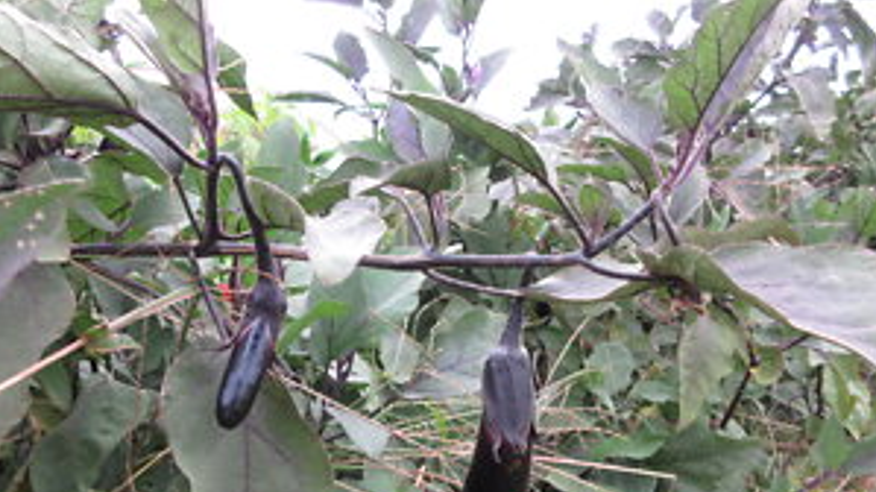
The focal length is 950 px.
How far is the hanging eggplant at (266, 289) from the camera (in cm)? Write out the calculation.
Edge pixels: (233, 158), (228, 430)
Physical size ≈ 12.0 cm
Size in pixels = √((233 − 228)² + (430 − 158)²) = 272 px
Depth = focal length × physical size / size in pixels = 950 × 12.0 / 272 = 41.9 cm
